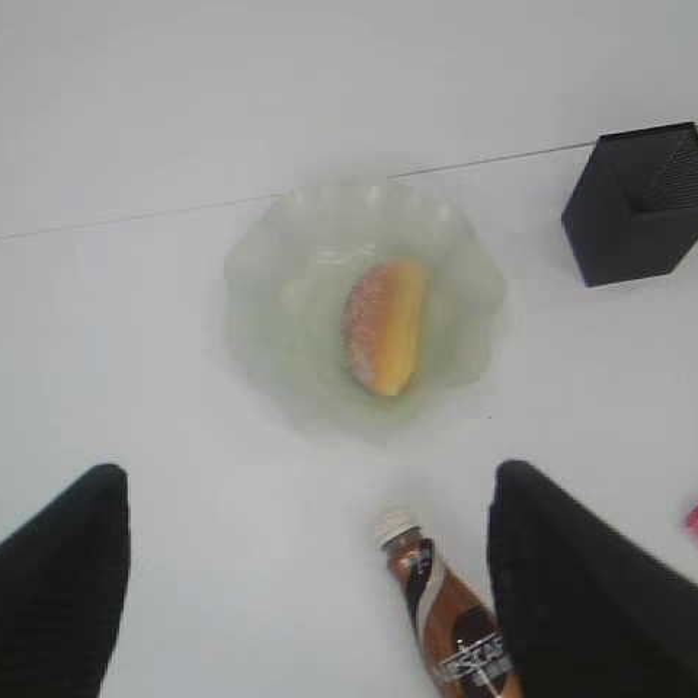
**Which horizontal direction should the coffee bottle be moved so that it is in the centre of the image, not off to one side?**
left

**Which sideways direction is away from the white cap at (x=396, y=522) for the gripper, left or right?**
left

**Would 500 mm of travel straight ahead put the fingertips further forward than the white cap at (x=396, y=522)?**
yes

**Image-space vertical direction of the white cap at (x=396, y=522) relative to the coffee bottle: up or down?**
up

**gripper goes 400 mm forward, fingertips past the coffee bottle?**
yes

